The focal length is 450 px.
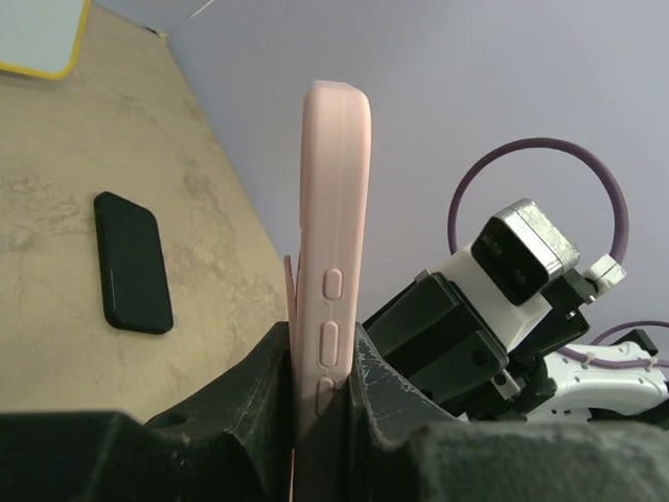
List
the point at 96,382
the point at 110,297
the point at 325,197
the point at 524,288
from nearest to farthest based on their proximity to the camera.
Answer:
the point at 325,197, the point at 524,288, the point at 96,382, the point at 110,297

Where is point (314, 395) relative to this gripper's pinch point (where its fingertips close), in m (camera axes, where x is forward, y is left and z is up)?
(-0.054, 0.000, -0.004)

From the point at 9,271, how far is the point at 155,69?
488 mm

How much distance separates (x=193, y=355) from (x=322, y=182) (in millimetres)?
449

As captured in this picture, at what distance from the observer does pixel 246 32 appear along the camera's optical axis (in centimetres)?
81.2

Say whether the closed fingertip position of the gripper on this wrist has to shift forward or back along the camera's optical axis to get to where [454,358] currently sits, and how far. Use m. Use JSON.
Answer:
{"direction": "forward", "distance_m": 0.072}

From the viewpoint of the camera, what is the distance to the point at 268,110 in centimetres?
81.9

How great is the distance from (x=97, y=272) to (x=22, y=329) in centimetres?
9.8

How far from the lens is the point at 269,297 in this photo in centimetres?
71.1

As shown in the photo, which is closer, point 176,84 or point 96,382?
point 96,382

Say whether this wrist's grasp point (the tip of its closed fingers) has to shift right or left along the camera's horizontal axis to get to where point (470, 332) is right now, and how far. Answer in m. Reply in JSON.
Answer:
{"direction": "right", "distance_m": 0.073}

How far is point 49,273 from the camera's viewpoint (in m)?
0.37

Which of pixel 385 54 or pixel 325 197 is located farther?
pixel 385 54

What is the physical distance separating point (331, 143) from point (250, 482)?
0.06 metres

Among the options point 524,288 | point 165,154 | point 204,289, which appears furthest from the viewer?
point 165,154

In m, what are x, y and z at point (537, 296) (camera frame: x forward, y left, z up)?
(0.227, -0.105, -0.023)

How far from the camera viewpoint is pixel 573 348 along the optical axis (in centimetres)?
41.7

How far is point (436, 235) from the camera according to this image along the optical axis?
77.5cm

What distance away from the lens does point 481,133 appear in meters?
0.73

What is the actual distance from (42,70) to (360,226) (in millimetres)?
483

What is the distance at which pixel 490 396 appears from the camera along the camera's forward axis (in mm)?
241

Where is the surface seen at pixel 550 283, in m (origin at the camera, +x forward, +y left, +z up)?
(0.212, -0.104, -0.016)

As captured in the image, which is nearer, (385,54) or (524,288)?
(524,288)

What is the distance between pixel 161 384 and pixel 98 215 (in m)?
0.18

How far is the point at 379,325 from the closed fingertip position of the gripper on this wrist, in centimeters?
9.3

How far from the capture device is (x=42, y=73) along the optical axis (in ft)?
1.44

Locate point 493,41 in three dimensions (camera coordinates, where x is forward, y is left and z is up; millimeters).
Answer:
(710, -255, 334)
